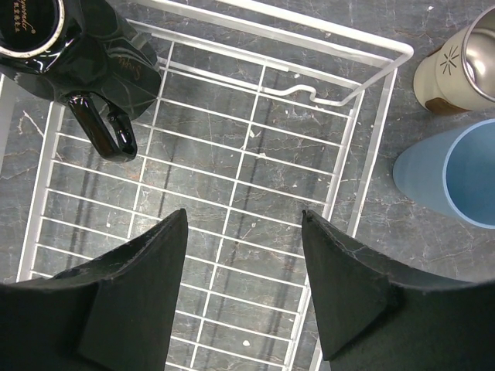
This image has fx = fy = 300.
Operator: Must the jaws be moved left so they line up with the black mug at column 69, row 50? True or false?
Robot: true
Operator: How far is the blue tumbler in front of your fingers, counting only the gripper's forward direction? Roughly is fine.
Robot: 12 centimeters
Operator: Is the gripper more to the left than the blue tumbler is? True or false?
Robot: true
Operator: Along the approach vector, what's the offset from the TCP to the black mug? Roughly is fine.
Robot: 8 centimeters
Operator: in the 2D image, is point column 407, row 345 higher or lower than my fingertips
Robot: lower
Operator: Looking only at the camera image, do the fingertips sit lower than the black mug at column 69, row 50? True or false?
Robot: true
